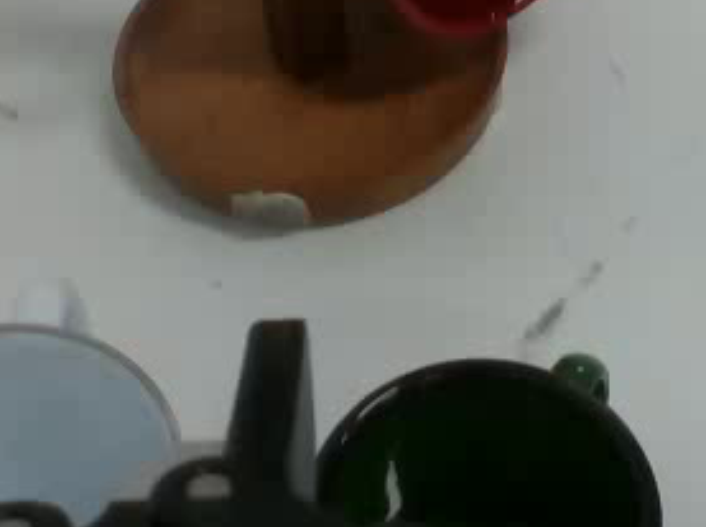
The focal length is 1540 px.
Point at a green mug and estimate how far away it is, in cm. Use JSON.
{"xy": [505, 456], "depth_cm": 42.2}
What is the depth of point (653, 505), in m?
0.39
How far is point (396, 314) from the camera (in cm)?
51.6
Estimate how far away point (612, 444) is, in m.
0.40
